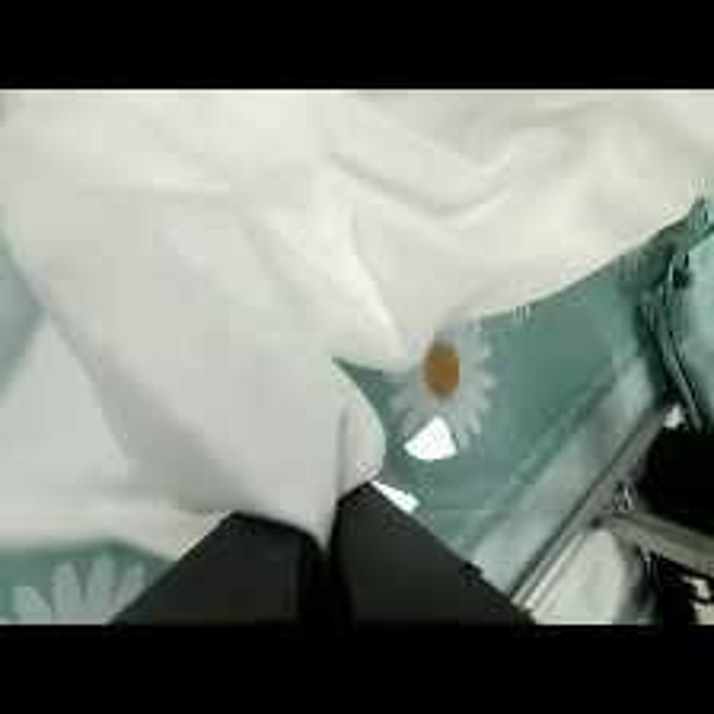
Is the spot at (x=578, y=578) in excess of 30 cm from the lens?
yes

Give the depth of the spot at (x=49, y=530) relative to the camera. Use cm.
35.2 cm

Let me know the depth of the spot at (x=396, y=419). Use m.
0.507 m

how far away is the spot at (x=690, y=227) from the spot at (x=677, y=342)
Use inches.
5.8 in

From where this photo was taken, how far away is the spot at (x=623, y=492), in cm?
68.9 cm

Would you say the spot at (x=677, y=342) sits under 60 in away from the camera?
yes

